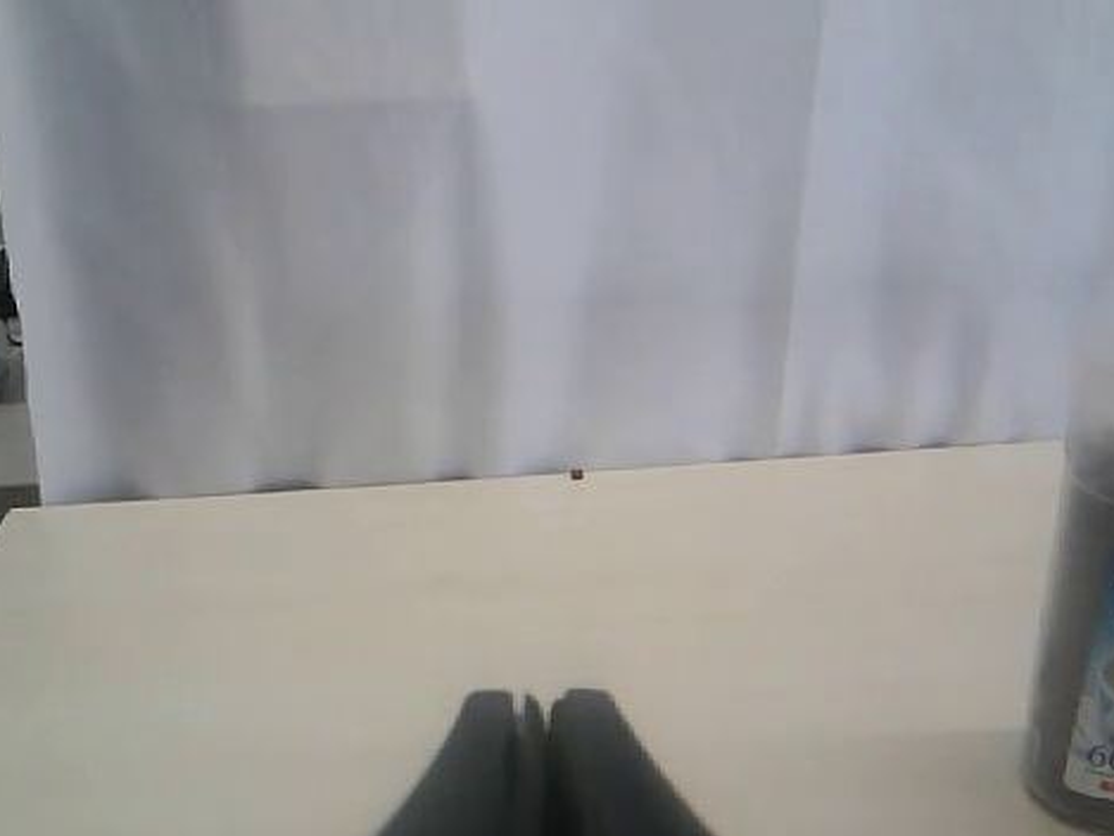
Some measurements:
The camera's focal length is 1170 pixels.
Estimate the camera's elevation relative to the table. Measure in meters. About 0.288 m.
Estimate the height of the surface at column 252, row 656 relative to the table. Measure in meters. About 0.000 m.
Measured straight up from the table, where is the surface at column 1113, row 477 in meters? About 0.135 m.
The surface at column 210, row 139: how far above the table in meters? About 0.200 m.
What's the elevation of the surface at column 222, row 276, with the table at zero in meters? About 0.131 m.
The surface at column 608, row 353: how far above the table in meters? About 0.075 m.
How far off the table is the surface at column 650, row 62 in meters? About 0.228 m.
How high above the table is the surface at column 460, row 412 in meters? About 0.045 m.
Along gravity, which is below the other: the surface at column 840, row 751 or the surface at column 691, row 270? The surface at column 840, row 751.
